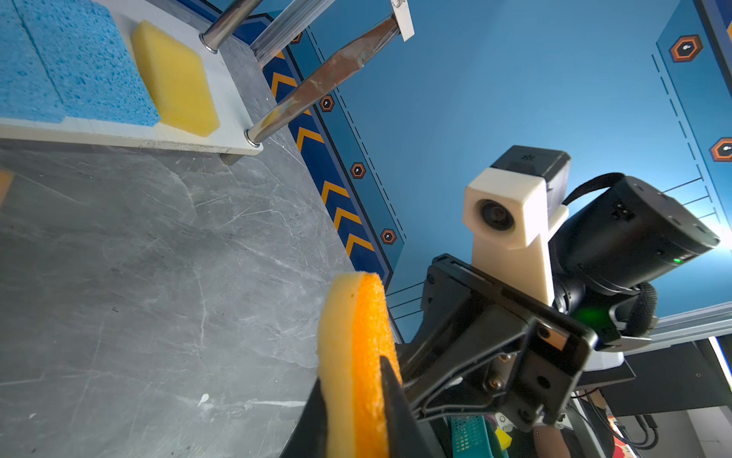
Of the point at (x=245, y=206) and the point at (x=331, y=225), the camera is closer to the point at (x=245, y=206).
From where the picture was taken, the point at (x=151, y=226) is about 300 millimetres away.
The camera's distance to the point at (x=373, y=136) comes out to 698 millimetres.
